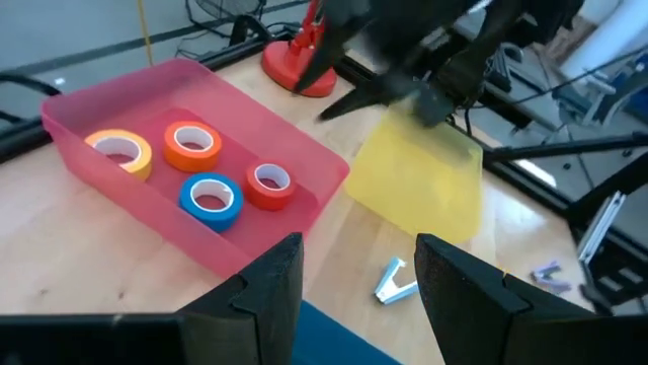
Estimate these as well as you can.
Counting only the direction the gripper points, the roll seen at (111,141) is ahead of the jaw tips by 23.0 cm.
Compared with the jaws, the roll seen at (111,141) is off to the left.
